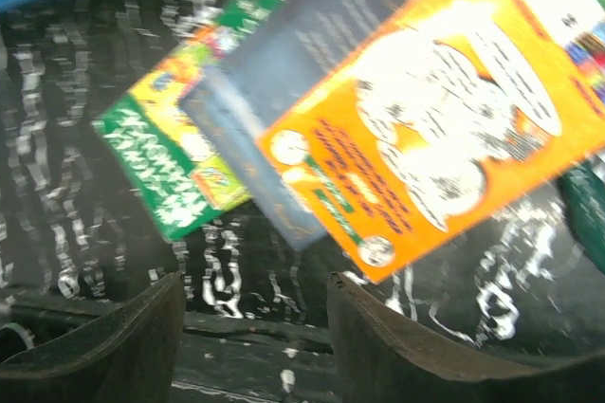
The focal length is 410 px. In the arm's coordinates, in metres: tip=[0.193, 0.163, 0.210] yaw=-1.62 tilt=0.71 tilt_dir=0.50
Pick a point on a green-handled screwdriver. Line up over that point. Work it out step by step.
Green-handled screwdriver: pixel (600, 223)
Spot straight below the gripper: (334, 201)
Gap right in the image ~ 0.159 m
Gap up in the image ~ -0.008 m
Image right, in the arm's axes = (cos(yaw), sin(yaw)) = (cos(-1.62), sin(-1.62)) = (-0.049, -0.999)
Image up, in the arm's axes = (-sin(yaw), cos(yaw)) = (0.999, -0.049)
Move = gap right * image right + gap up * image up = 0.159 * (-0.049, -0.999) + (-0.008) * (0.999, -0.049) = (-0.016, -0.158) m
Target = tip + move = (0.193, 0.163) + (-0.016, -0.158) = (0.177, 0.005) m
Length of the move = sqrt((-0.016)**2 + (-0.158)**2) = 0.159 m
Lined up already (within 0.02 m)? 0.159 >= 0.02, so no
